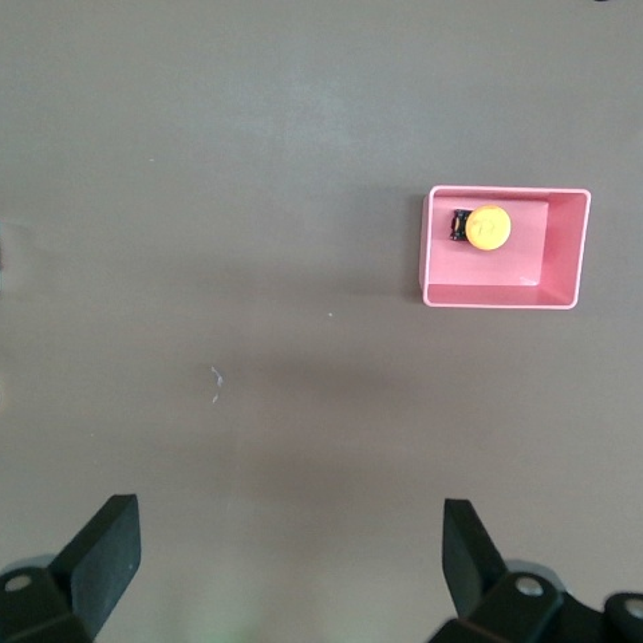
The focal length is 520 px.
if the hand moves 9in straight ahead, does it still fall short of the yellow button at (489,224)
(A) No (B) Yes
(B)

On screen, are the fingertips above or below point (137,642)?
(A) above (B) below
(A)

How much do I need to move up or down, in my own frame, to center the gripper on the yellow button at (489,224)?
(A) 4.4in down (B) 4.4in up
(B)

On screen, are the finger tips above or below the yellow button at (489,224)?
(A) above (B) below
(B)

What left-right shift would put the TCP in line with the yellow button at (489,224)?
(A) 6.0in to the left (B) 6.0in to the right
(B)

